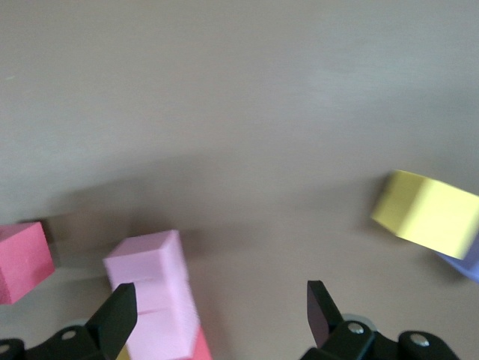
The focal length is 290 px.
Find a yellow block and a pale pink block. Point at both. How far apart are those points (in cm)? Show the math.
Yellow block: pixel (426, 211), depth ≈ 26.9 cm
Pale pink block: pixel (153, 255), depth ≈ 27.9 cm
Offset in the image plane ≈ 26.2 cm
Depth offset = 27.9 − 26.9 = 1.0 cm
Straight-line distance = √(offset in the image plane² + depth offset²) = √(26.2² + 1.0²) = 26.2 cm
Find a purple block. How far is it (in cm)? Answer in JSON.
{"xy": [462, 268], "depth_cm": 29.0}
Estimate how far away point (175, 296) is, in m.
0.293
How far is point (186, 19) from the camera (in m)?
0.297
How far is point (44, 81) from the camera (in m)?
0.308
